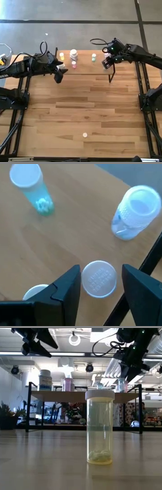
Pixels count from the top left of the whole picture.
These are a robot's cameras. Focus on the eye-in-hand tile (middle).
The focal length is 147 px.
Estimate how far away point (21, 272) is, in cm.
16.3
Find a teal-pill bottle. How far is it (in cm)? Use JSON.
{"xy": [32, 186], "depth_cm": 12.3}
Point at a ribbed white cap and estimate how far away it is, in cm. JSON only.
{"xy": [136, 209], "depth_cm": 11.6}
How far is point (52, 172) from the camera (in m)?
0.19
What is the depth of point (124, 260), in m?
0.17
